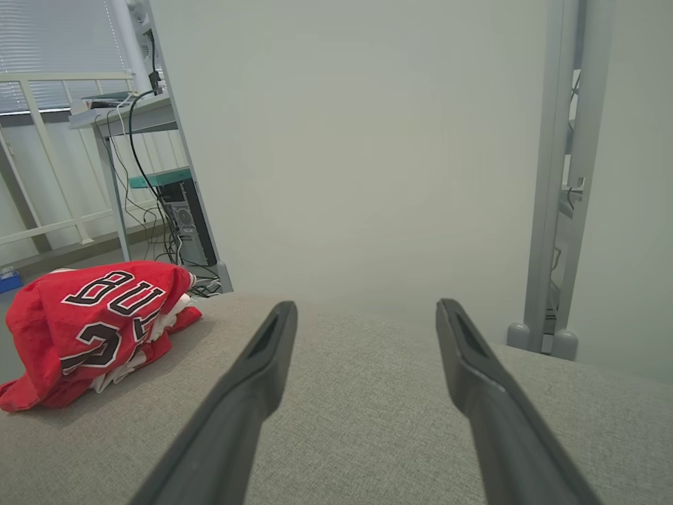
The camera sees point (624, 45) at a depth of 41.1 cm.
Seen from the camera, point (516, 305) lies at a depth of 60.3 cm.
Of point (264, 452) and point (32, 201), the one nearer the lens is point (264, 452).
The depth of point (214, 243) is 118.7 cm.
The z-distance from the camera to point (36, 459) is 29.9 cm.
